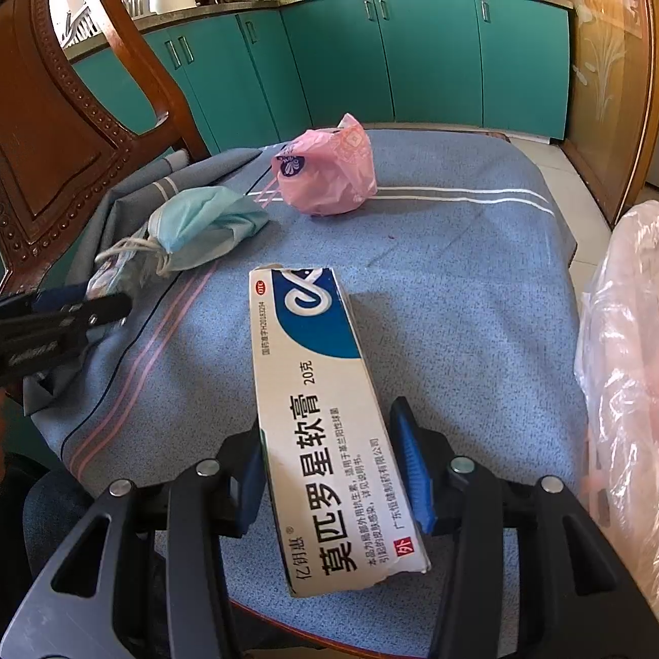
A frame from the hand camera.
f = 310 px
> As seen in the frame, should the blue cloth near column 442, row 284 be carried up or down to reach the ointment box near column 321, row 406?
down
> Estimate the width of the ointment box near column 321, row 406: is it above 7 centimetres?
no
> If the ointment box near column 321, row 406 is the reference, is the blue cloth near column 442, row 284 farther from the camera or closer?
farther
> Across the image, toward the ointment box near column 321, row 406, which way does the blue cloth near column 442, row 284 need to go? Left or right?
left
